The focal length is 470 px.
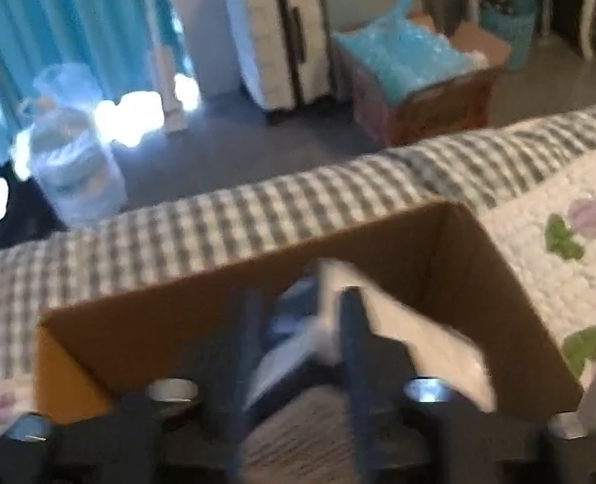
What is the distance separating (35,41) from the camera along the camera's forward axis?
166.2 cm

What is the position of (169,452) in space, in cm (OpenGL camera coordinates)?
(-2.2, -3.7, -7.5)

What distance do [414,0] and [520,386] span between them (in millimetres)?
1690

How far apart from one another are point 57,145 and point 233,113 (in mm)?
793

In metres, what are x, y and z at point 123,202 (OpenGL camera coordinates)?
(-0.595, 0.124, -1.543)

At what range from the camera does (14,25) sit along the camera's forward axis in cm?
156.8

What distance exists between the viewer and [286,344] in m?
0.117

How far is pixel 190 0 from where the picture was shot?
1.717 metres

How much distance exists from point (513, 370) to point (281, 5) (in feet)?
4.925

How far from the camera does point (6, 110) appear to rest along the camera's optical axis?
1755mm

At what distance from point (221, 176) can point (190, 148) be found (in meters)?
0.241

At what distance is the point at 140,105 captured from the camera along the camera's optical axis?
191.3 centimetres

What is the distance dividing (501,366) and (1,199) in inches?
72.83

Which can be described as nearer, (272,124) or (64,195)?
(64,195)

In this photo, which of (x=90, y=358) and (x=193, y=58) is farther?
(x=193, y=58)

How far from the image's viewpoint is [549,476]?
6.4 cm

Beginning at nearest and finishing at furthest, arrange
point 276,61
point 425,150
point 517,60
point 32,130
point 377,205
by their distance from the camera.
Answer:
point 377,205, point 425,150, point 32,130, point 276,61, point 517,60

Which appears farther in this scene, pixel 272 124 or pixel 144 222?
pixel 272 124

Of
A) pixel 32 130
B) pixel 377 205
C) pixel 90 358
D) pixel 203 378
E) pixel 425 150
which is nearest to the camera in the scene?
pixel 203 378

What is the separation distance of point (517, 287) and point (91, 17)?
197.6 centimetres

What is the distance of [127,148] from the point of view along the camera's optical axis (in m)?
1.807

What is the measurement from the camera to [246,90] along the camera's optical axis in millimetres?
1998

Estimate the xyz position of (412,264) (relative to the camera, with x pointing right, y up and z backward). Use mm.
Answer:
(64, -13, -261)
